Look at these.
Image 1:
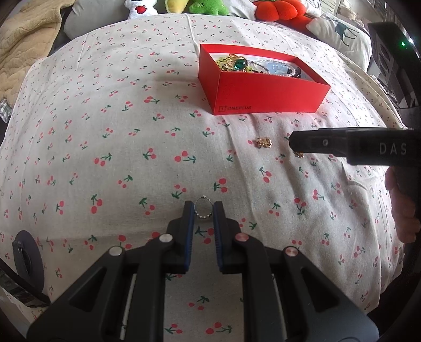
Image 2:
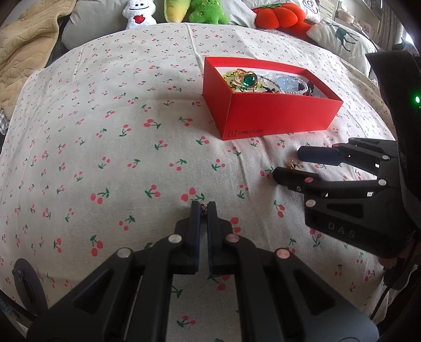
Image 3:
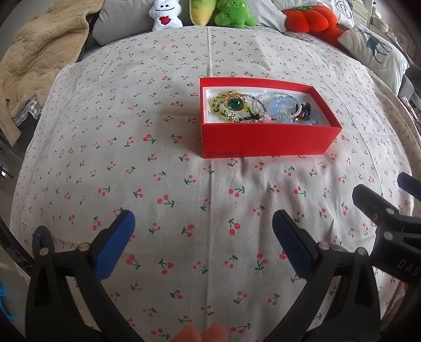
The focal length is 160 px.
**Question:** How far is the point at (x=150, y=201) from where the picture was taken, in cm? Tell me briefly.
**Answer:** Roughly 16.7 cm from the viewpoint.

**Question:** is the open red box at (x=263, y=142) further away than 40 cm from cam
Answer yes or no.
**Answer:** no

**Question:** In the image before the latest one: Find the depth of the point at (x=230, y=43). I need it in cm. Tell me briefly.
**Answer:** Looks like 30.7 cm.

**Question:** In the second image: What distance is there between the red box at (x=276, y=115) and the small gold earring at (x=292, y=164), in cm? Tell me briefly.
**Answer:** About 5.4 cm apart.

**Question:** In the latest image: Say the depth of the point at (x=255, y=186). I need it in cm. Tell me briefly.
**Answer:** Depth: 17.9 cm.

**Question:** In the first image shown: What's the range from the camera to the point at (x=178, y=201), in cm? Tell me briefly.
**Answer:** 12.8 cm from the camera.

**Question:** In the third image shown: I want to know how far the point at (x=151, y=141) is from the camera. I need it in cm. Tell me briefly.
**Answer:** Looks like 19.9 cm.

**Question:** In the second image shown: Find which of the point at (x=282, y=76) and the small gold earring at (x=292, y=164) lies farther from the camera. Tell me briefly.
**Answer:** My answer is the point at (x=282, y=76).

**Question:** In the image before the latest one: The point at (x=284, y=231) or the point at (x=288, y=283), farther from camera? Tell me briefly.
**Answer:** The point at (x=284, y=231) is further away.

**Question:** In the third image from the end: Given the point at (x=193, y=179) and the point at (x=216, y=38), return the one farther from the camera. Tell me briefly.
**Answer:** Looks like the point at (x=216, y=38).

